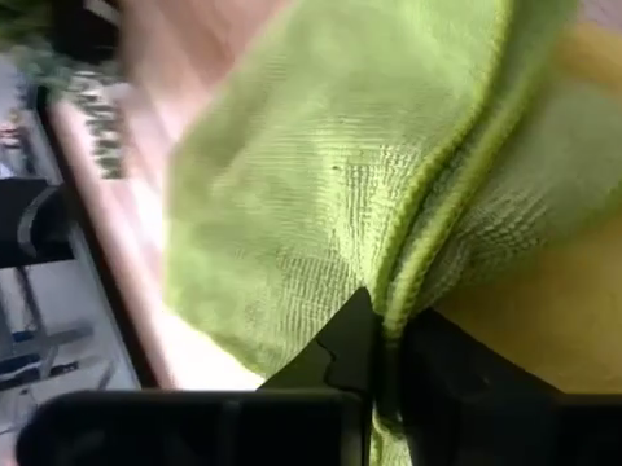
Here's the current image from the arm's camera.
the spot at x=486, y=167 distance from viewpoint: 10.2 cm
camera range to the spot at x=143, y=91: 36.9 cm
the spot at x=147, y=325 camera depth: 41.0 cm
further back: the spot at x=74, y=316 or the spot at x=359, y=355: the spot at x=74, y=316
